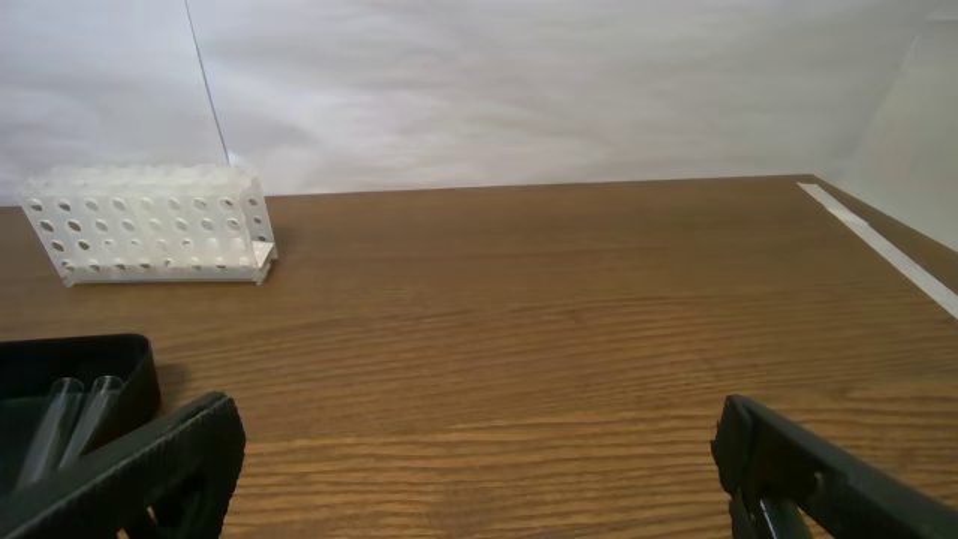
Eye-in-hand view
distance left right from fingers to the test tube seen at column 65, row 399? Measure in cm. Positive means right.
-28.1
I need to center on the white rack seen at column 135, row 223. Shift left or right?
left
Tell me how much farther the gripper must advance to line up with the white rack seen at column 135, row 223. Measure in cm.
28.1
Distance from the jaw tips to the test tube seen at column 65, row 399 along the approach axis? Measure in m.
0.133
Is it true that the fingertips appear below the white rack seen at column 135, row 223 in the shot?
yes
